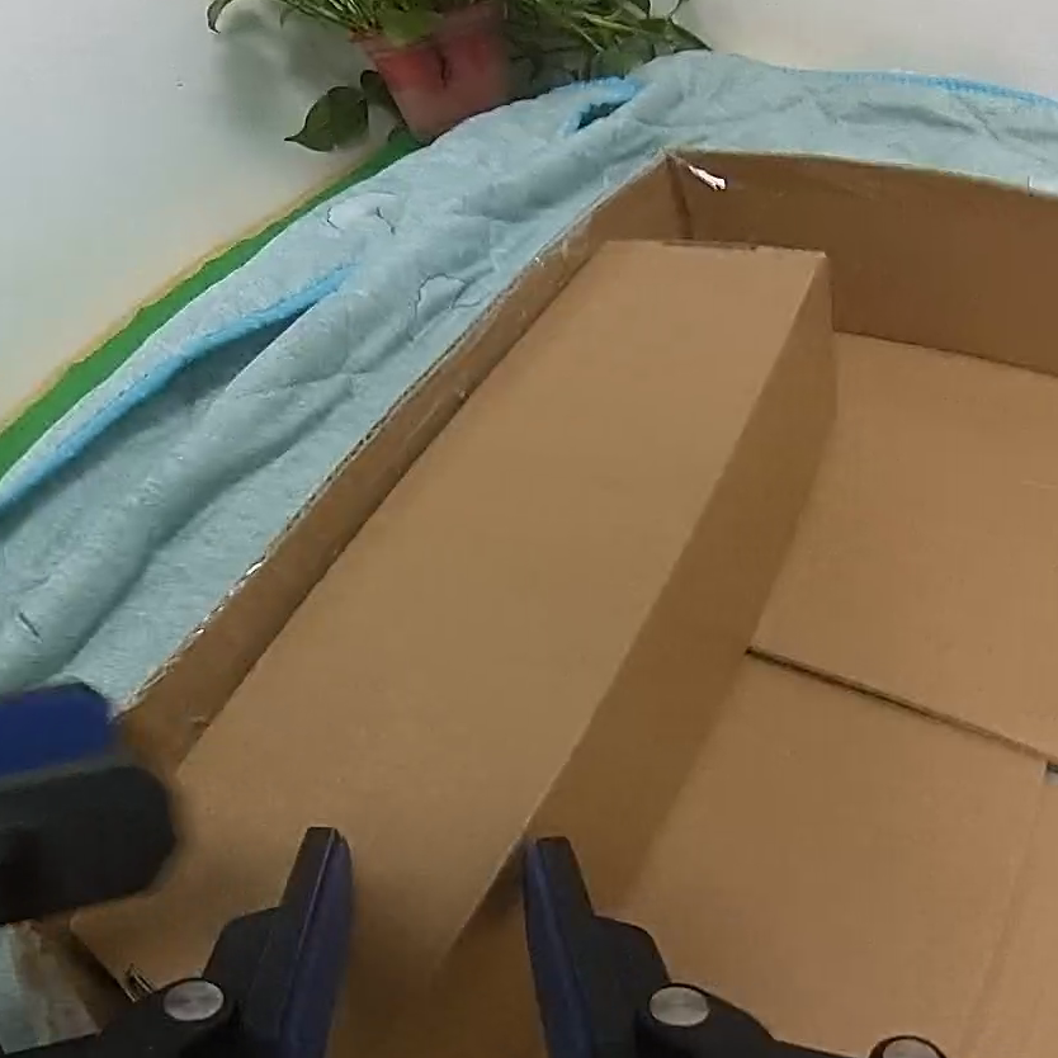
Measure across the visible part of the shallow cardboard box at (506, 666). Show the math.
True span ≈ 9.3 cm
Edge pixels: (342, 556), (679, 782)
Span in the image = sqrt((679 - 342)^2 + (782 - 556)^2) = 406 px
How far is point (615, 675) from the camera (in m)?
0.138
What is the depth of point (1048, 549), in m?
0.178
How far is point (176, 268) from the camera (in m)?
0.662
